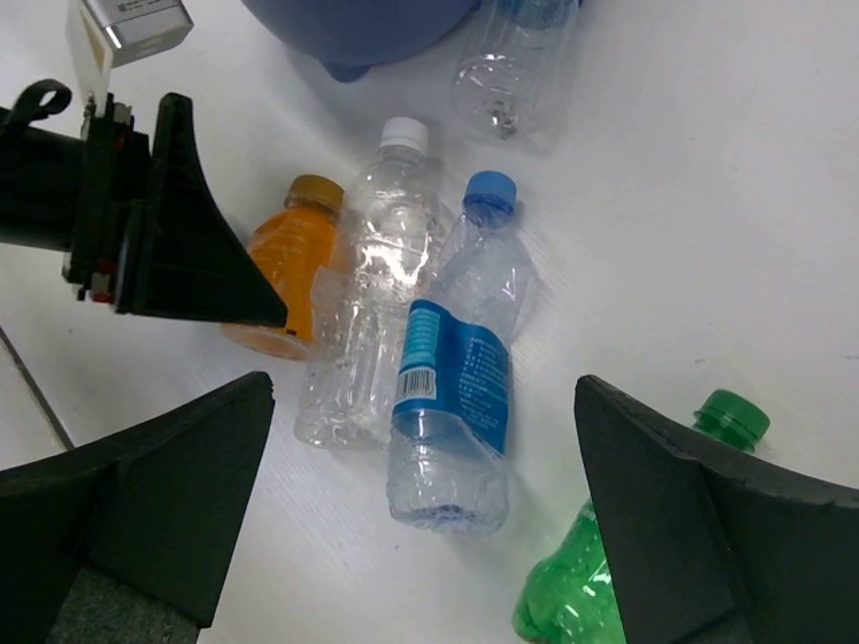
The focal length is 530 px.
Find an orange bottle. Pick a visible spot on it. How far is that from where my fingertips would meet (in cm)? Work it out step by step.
Where the fingertips would meet: at (420, 385), depth ≈ 14.9 cm
Orange bottle: at (290, 244), depth ≈ 32.5 cm
Forward = object depth − fingertip depth = 32.5 − 14.9 = 17.6 cm
Right of the fingertips ≈ -8.7 cm
Down from the fingertips ≈ -6.4 cm
Total distance = √(forward² + right² + down²) = √(17.6² + (-8.7)² + (-6.4)²) = 20.6 cm
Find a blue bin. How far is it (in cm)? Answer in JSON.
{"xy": [353, 36], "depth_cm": 35.6}
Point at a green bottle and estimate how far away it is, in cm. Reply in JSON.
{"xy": [568, 604], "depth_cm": 24.5}
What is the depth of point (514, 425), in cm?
31.9
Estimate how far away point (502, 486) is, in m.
0.26
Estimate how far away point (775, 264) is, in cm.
30.8
